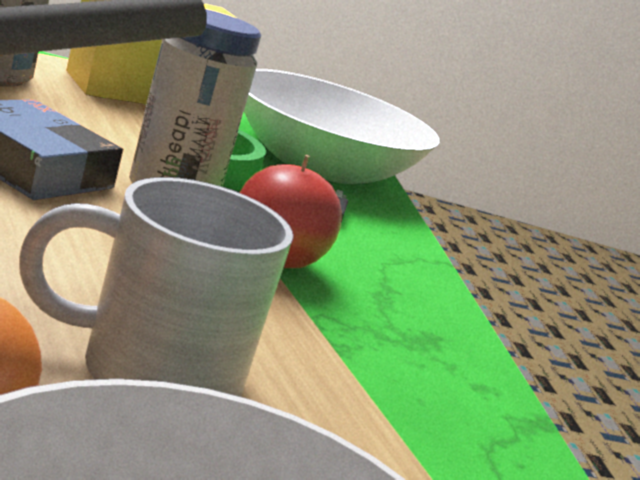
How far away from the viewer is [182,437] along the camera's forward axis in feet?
1.10

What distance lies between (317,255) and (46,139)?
0.18m

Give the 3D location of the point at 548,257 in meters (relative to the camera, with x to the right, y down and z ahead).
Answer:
(0.898, 0.069, 3.761)

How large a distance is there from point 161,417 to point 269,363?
0.14 m

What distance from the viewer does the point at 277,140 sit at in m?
0.75

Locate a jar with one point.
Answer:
[197, 102]

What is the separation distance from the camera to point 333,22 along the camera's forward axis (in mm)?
3741

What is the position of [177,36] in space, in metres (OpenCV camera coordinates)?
(-0.076, -0.108, 0.508)

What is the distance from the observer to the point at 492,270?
3.42 metres

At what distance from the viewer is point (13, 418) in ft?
0.99

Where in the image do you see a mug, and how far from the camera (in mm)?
(170, 282), 385 mm

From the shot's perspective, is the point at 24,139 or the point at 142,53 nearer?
the point at 24,139

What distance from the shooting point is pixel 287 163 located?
0.79 metres

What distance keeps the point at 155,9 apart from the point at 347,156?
0.901 feet

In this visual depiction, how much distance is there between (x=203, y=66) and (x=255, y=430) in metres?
0.30

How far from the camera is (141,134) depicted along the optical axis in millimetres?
618

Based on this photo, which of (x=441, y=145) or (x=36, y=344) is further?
(x=441, y=145)

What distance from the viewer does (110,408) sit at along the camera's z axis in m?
0.33
